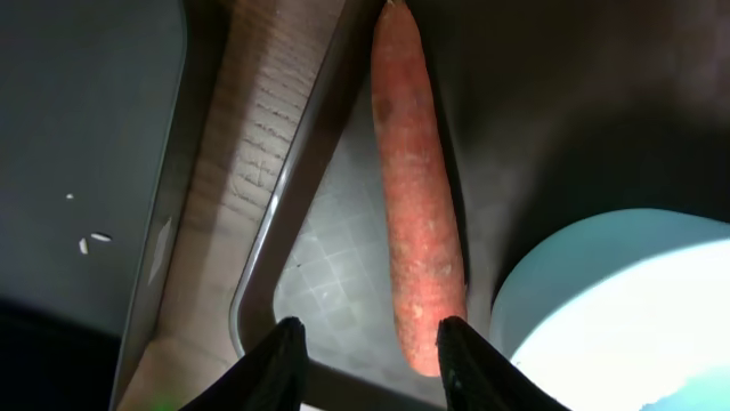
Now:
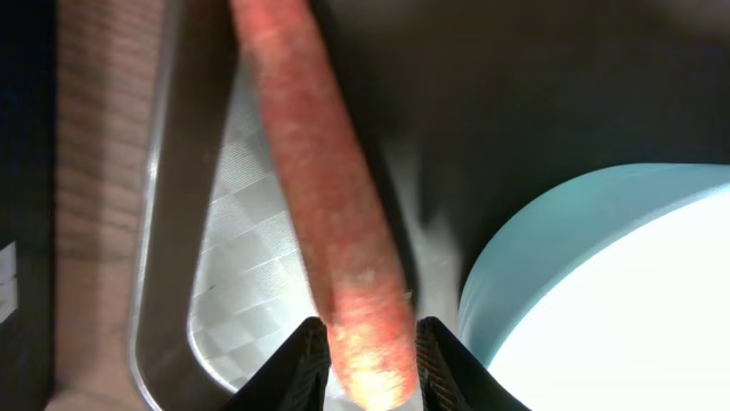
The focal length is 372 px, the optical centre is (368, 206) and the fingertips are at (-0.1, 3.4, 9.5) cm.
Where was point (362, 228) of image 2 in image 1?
[447, 234]
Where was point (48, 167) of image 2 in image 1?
[193, 158]
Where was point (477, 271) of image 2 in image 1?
[511, 279]
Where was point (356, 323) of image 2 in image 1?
[432, 305]
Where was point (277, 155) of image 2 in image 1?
[393, 175]
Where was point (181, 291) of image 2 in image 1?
[278, 266]
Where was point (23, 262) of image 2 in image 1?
[168, 230]
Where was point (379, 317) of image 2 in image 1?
[449, 302]
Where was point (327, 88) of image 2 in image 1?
[434, 131]
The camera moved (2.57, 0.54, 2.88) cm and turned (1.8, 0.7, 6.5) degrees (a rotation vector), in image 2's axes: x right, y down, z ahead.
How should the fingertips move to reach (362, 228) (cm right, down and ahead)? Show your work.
Same point in image 1: (447, 234)
Lens distortion: small
Corrected for the turn = (447, 234) rotated by (-1.8, -0.7, -6.5) degrees = (446, 237)
Shift in x = 446 − 362 = 84 px
Pixels from centre = 446 − 368 = 78 px
Depth = (focal length × move right − pixels from centre × move ahead) ÷ shift = (372 × 2.57 − 78 × 2.88) ÷ 84 = (956.04 − 224.64) ÷ 84 = 731.4 ÷ 84 = 8.7 cm
Right of the camera = (x − centre x) × depth ÷ focal length = (362 − 368) × 8.7 ÷ 372 = -0.1 cm
Down from the camera = (y − centre y) × depth ÷ focal length = (228 − 206) × 8.7 ÷ 372 = 0.5 cm
Offset = (right, down, depth) − fingertips = (-0.1, 0.5, 8.7) − (-0.1, 3.4, 9.5) = (0.0, -2.9, -0.8) cm
Would closing now pinch that exact spot? no
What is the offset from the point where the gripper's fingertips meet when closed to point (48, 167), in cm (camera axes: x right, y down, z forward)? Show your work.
Same point in image 1: (193, 158)
Lens distortion: small
Corrected for the turn = (193, 158) rotated by (-1.8, -0.7, -6.5) degrees = (184, 190)
Shift in x = 184 − 48 = 136 px
Pixels from centre = 184 − 368 = -184 px
Depth = (focal length × move right − pixels from centre × move ahead) ÷ shift = (372 × 2.57 − (-184) × 2.88) ÷ 136 = (956.04 − (-529.92)) ÷ 136 = 1485.96 ÷ 136 = 10.9 cm
Right of the camera = (x − centre x) × depth ÷ focal length = (48 − 368) × 10.9 ÷ 372 = -9.4 cm
Down from the camera = (y − centre y) × depth ÷ focal length = (167 − 206) × 10.9 ÷ 372 = -1.1 cm
Offset = (right, down, depth) − fingertips = (-9.4, -1.1, 10.9) − (-0.1, 3.4, 9.5) = (-9.3, -4.5, 1.4) cm
Would closing now pinch that exact spot? no
